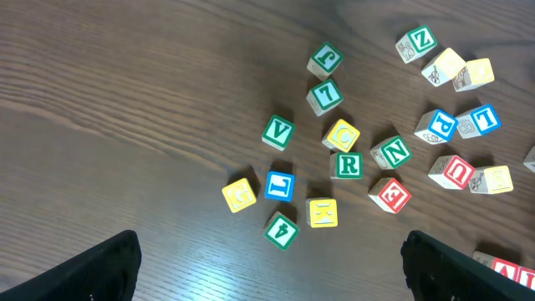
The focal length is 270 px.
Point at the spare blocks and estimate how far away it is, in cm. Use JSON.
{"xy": [347, 165], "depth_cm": 31.2}
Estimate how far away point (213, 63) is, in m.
0.352
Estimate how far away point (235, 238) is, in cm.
32.8
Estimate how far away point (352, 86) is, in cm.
35.4
